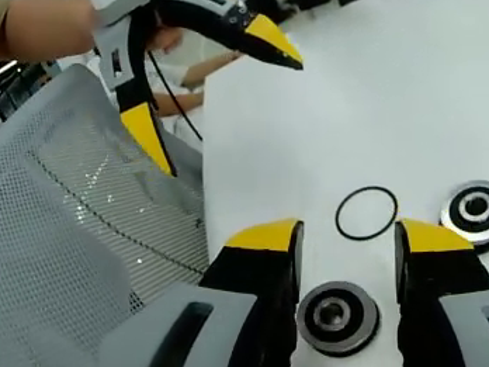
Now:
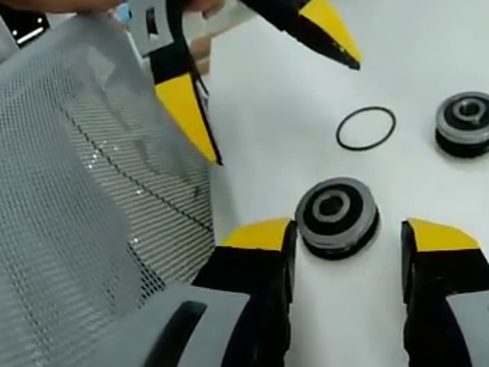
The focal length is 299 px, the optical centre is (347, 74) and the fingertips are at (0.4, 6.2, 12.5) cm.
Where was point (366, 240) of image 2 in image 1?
[368, 343]
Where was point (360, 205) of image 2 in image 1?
[361, 312]
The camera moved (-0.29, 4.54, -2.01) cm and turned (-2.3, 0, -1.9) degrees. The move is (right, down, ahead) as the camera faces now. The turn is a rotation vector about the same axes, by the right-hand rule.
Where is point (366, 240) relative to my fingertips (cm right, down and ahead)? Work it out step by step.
Same point in image 1: (368, 343)
Lens distortion: too large to triangulate
Depth ≈ 12.3 cm
Right of the camera ≈ 0.9 cm
Down from the camera ≈ 7.7 cm
Offset = (right, down, depth) - fingertips = (0.9, 7.7, 12.3) - (0.4, 6.2, 12.5) = (0.5, 1.5, -0.2) cm
Is that point where the fingertips would close? maybe
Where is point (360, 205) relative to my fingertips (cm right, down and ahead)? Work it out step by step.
Same point in image 1: (361, 312)
Lens distortion: too large to triangulate
Depth ≈ 13.1 cm
Right of the camera ≈ 0.6 cm
Down from the camera ≈ 6.2 cm
Offset = (right, down, depth) - fingertips = (0.6, 6.2, 13.1) - (0.4, 6.2, 12.5) = (0.2, 0.0, 0.6) cm
Is that point where the fingertips would close? maybe
